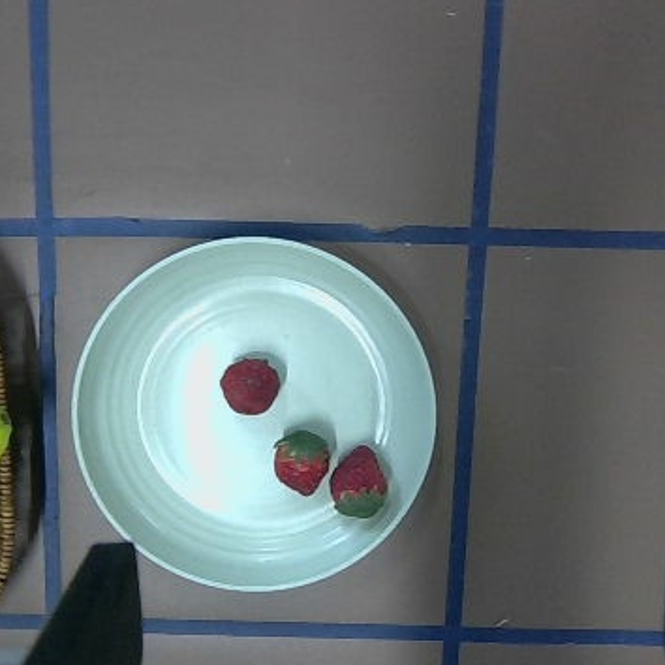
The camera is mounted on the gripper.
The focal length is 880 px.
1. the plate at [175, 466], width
0.196 meters.
